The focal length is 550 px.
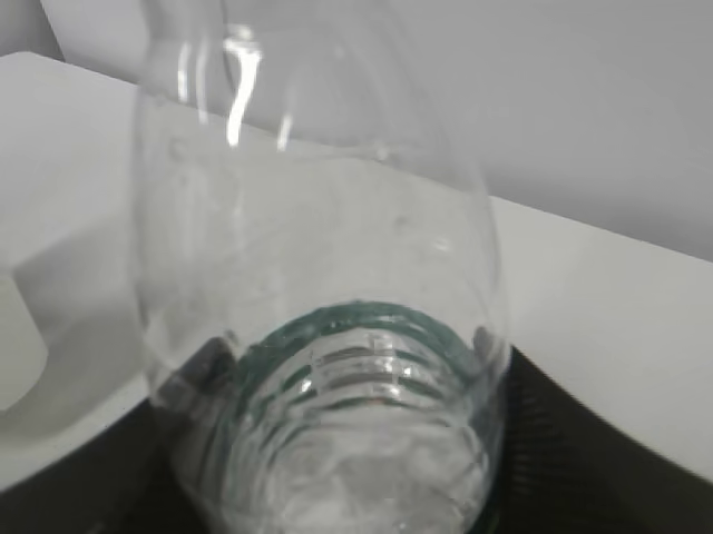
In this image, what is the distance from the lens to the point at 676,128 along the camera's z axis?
28.1 cm

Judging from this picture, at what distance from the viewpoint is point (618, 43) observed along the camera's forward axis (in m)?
0.276

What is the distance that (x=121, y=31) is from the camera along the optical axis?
578mm

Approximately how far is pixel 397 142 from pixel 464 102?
0.057 m

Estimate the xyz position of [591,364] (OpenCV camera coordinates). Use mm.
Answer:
(106, 54, 251)

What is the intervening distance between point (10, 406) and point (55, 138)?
0.316m

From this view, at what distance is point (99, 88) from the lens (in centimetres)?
59.6

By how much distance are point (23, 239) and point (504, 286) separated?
0.325m

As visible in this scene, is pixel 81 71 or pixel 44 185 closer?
pixel 44 185

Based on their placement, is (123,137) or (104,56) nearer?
(123,137)

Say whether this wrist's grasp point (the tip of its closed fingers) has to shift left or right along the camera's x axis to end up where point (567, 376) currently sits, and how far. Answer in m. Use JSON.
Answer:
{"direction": "right", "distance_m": 0.095}

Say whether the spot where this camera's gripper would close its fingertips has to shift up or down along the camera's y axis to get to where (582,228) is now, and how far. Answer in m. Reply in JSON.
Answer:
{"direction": "up", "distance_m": 0.036}

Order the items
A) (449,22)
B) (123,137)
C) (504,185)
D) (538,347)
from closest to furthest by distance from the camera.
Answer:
(538,347) < (449,22) < (504,185) < (123,137)

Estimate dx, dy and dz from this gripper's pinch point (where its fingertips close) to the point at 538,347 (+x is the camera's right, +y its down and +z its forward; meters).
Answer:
(0.087, 0.023, 0.141)

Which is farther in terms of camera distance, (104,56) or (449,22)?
(104,56)

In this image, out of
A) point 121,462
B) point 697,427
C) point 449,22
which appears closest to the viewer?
point 121,462

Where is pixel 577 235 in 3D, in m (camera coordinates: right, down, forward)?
(0.128, -0.007, 0.321)

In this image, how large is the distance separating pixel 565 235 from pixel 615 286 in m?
0.047

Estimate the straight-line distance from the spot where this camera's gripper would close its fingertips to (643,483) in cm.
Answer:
6.5

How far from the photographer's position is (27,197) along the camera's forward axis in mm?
429

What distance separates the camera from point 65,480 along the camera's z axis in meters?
0.070

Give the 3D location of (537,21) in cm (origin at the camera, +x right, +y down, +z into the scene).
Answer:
(9.5, -12.0, 29.4)

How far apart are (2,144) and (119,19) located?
17.0cm

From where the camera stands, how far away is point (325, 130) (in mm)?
418

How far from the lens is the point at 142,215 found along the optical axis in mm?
375

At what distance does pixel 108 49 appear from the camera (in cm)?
61.9

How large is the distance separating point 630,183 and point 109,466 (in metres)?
0.312
